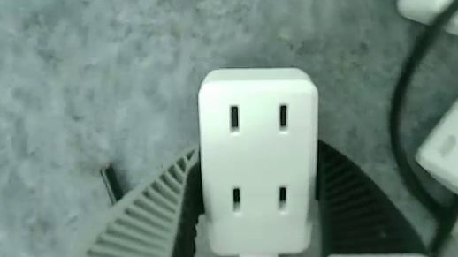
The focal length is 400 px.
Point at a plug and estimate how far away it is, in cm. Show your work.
Position in the image: (256, 112)
Edges: (202, 168), (316, 168)
Apparent size = 316 - 202 = 114 px
Physical size ≈ 3.1 cm
Distance = focal length × physical size / apparent size = 400 × 3.1 / 114 = 10.9 cm
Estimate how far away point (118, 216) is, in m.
0.093
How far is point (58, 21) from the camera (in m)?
0.127
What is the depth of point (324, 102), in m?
0.144
